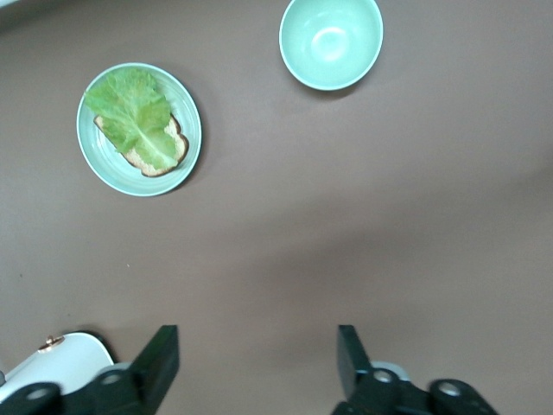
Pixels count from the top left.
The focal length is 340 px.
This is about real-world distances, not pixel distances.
| the spot at (366, 281) / the spot at (424, 138) distance | 24.1 centimeters |
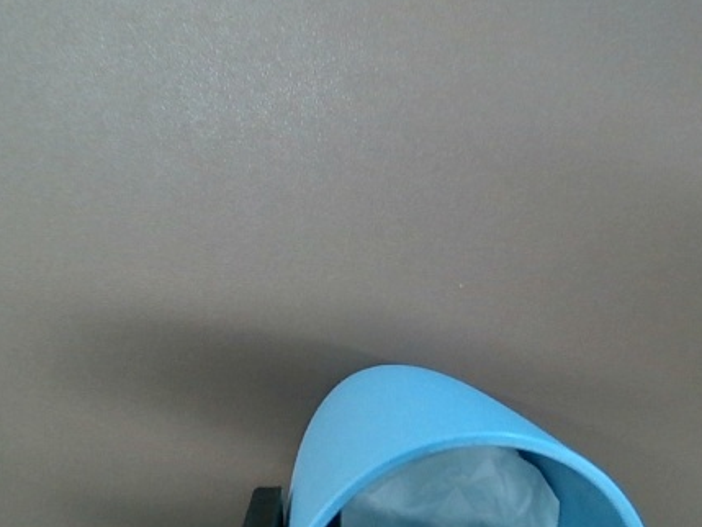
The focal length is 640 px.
| the spot at (449, 337) / the spot at (252, 511) distance | 10.3 centimeters |
